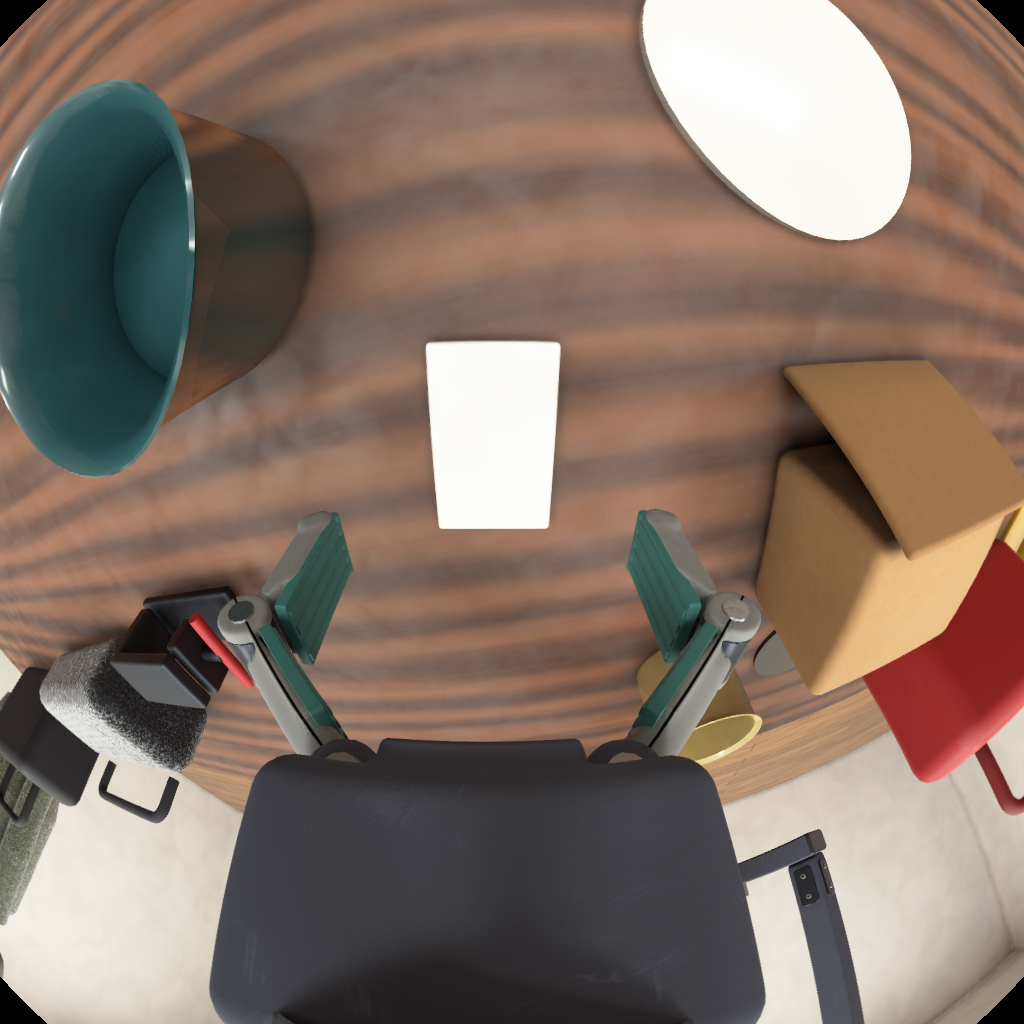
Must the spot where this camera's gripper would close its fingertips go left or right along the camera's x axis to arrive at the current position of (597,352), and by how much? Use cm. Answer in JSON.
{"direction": "right", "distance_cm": 4.7}

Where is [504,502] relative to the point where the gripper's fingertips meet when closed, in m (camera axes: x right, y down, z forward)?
(0.004, -0.014, 0.080)

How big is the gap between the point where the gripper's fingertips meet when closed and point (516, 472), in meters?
0.08

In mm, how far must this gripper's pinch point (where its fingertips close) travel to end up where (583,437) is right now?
92

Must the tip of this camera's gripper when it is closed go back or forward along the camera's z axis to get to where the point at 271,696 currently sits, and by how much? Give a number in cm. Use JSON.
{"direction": "back", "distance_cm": 6.0}

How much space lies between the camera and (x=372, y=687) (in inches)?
12.50

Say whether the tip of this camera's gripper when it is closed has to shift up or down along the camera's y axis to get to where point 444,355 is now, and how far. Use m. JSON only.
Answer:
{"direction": "up", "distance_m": 0.078}

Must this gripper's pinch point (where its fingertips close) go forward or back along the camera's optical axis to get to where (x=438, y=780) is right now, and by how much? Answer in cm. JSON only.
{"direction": "back", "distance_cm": 8.8}

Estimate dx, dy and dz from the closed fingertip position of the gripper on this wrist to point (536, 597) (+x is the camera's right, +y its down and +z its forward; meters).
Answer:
(0.023, 0.045, 0.126)

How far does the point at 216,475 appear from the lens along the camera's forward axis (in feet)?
0.67

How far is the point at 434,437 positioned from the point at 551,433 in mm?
56

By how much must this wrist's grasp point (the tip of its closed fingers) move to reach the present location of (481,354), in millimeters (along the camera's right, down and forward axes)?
(-6, -79, 38)

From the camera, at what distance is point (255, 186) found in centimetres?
9.3

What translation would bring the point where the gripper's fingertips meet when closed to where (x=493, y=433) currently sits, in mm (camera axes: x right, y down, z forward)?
(-1, -47, 59)

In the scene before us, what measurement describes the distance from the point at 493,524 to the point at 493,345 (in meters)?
0.10

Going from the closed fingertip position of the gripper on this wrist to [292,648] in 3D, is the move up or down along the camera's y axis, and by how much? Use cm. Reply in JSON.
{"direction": "down", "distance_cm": 3.0}

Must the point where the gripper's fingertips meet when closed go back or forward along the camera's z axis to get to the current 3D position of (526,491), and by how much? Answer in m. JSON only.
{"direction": "forward", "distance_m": 0.077}

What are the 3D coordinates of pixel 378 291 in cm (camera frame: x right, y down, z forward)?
(-5.9, -9.7, 16.0)

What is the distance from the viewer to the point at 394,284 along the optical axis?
0.522 ft

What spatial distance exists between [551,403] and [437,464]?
6.3 centimetres
